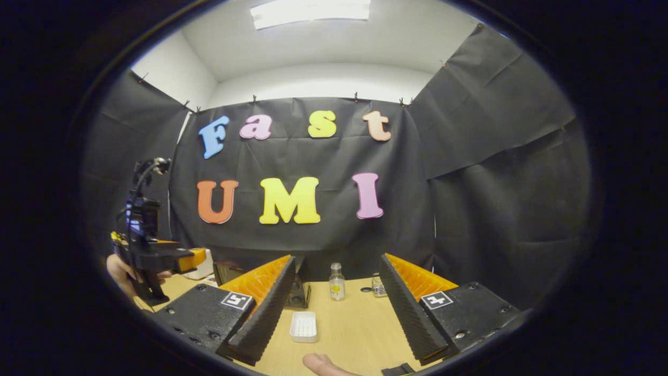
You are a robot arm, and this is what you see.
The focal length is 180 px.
distance from camera to the point at (366, 183)?
approx. 40.1 inches
depth from camera for the point at (413, 150)
approx. 42.8 inches
Compute the depth of the point at (373, 142) in camera coordinates.
approx. 43.0 inches
Where along the depth axis is the point at (316, 138), counting from the camera?
approx. 42.2 inches
